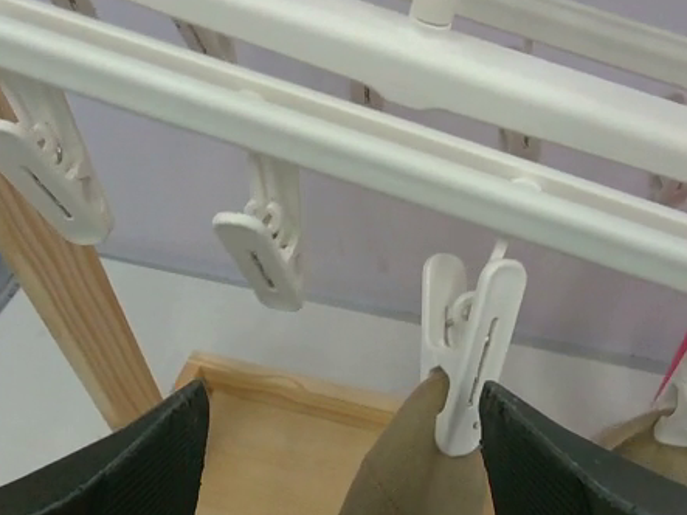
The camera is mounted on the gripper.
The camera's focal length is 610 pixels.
the clip located at 473,334 distance from lens (millimetres) = 153
the spot at pixel 258,95 depth (millimetres) = 148
the spot at pixel 199,168 z distance from camera (millimetres) = 648
farther object (the spot at pixel 262,475 | the spot at pixel 37,478) = spot at pixel 262,475
camera-to-spot at pixel 438,269 distance (millimetres) = 168
